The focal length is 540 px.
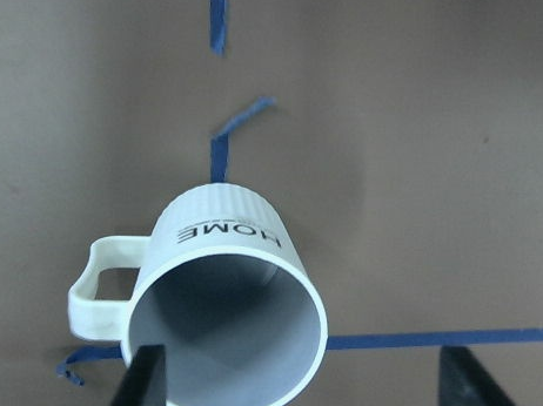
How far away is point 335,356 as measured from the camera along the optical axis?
34.9 centimetres

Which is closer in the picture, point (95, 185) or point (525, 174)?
point (95, 185)

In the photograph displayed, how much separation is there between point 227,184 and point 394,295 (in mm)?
127

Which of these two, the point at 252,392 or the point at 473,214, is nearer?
the point at 252,392

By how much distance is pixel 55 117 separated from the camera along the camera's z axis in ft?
0.911

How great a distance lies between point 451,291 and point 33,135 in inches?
10.22

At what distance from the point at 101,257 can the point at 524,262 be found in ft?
0.822

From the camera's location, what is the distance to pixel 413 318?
347 mm

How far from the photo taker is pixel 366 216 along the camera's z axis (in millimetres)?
319

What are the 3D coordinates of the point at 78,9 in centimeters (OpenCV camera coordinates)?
(-9.5, -9.5, 26.1)

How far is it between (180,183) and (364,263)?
0.392ft

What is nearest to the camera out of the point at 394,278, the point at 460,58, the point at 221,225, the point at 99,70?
the point at 221,225

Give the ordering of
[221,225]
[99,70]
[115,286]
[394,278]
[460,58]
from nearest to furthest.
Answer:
[221,225]
[99,70]
[460,58]
[115,286]
[394,278]

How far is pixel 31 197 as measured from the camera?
0.291m

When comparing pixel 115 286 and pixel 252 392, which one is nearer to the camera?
pixel 252 392

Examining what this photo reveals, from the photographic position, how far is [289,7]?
27.3 centimetres

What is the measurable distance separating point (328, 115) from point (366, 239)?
0.259ft

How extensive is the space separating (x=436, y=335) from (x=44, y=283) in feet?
0.788

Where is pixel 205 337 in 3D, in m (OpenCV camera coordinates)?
(-0.034, 0.069, 0.284)

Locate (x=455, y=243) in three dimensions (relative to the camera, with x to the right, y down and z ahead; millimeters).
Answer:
(110, 24, 332)

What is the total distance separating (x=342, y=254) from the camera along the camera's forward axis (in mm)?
325

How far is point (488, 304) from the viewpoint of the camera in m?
0.349

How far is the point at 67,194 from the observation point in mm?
293
